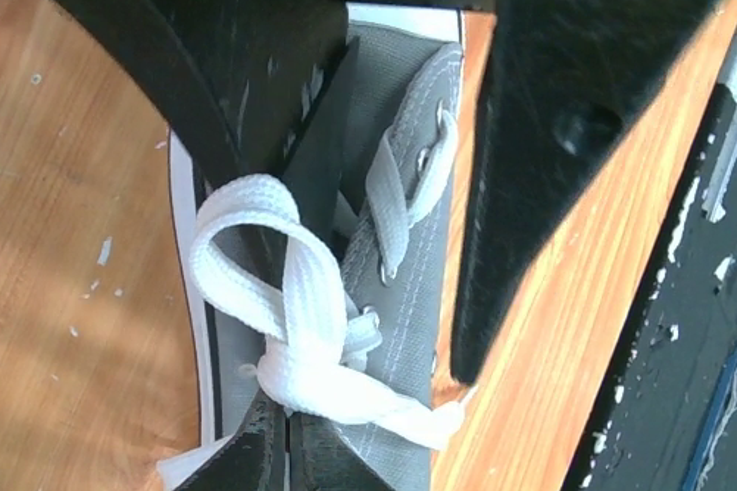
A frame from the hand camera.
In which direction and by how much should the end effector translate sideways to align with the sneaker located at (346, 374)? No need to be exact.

Something like 1 centimeter to the right.

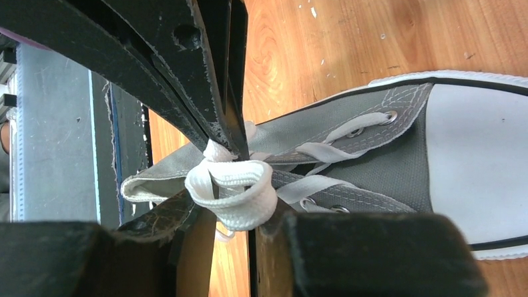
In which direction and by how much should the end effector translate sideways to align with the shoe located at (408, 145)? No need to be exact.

Something like 8 centimeters to the right.

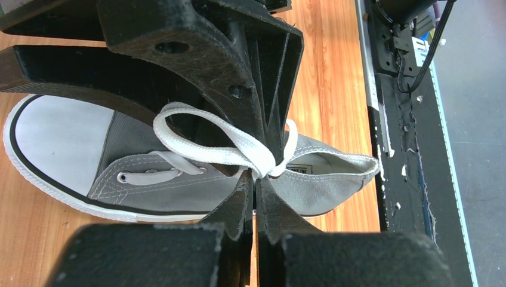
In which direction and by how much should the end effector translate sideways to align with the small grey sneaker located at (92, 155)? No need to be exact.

Something like 10 centimeters to the left.

